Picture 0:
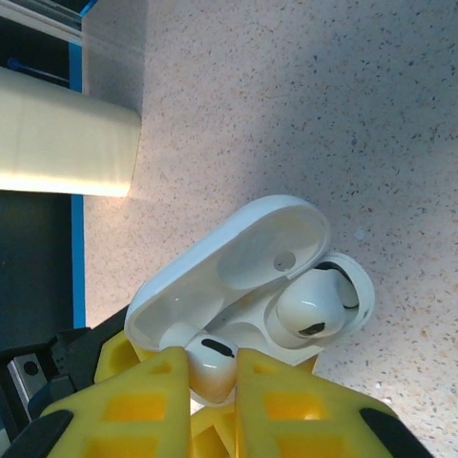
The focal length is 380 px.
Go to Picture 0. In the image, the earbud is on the right.
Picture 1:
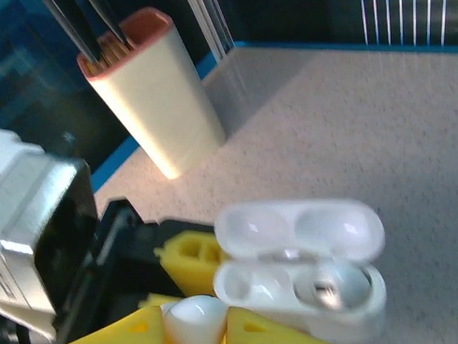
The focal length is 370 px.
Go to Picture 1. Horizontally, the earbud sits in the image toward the right.
